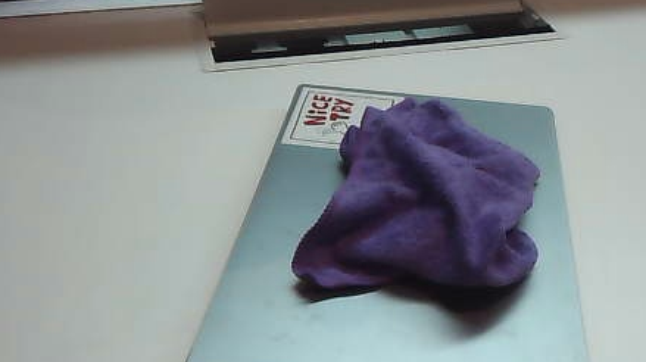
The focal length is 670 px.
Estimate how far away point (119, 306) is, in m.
0.427
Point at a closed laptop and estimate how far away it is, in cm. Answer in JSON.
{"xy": [384, 328], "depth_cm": 39.8}
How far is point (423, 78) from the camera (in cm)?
68.1
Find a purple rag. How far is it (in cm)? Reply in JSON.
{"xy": [427, 196], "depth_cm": 42.2}
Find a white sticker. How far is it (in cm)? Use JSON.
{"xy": [327, 115], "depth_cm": 57.5}
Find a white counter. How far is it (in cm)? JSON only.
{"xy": [62, 264], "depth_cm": 45.4}
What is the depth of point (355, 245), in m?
0.422
